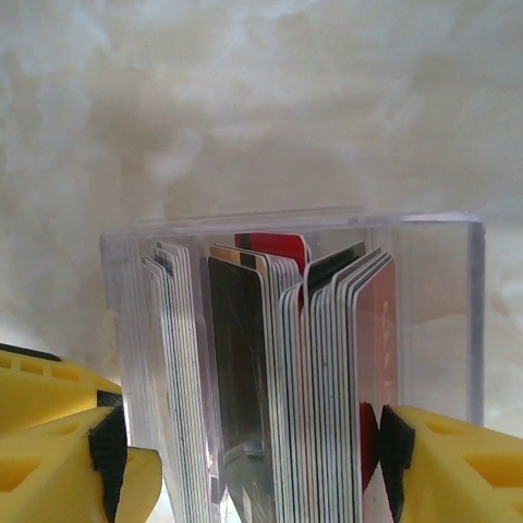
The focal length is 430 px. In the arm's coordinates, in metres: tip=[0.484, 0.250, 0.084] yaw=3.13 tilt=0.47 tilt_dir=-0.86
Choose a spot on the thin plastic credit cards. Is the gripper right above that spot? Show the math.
Thin plastic credit cards: at (270, 361)
Where the gripper would land: (263, 412)
Offset right in the image ≈ 0.002 m
Offset up in the image ≈ 0.012 m
Image right, in the arm's axes = (cos(yaw), sin(yaw)) = (cos(3.13), sin(3.13)) = (-1.000, 0.012)
Image up, in the arm's axes = (-sin(yaw), cos(yaw)) = (-0.012, -1.000)
Move = offset right · image right + offset up · image up = 0.002 · (-1.000, 0.012) + 0.012 · (-0.012, -1.000) = (-0.002, -0.012) m
Goal = tip + move = (0.484, 0.250) + (-0.002, -0.012) = (0.482, 0.238) m
Length of the move = √((-0.002)² + (-0.012)²) = 0.012 m
Lined up (within 0.02 m)? 0.012 < 0.02, so yes
